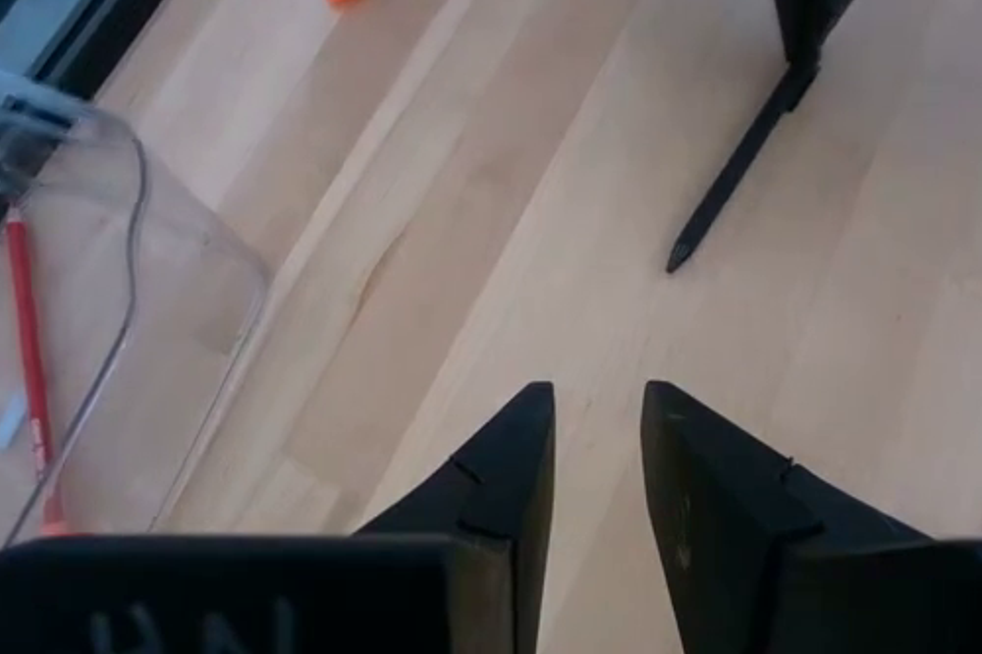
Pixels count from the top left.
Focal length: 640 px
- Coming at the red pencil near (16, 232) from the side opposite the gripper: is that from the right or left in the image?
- Left
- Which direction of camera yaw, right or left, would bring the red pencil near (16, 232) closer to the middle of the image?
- Left
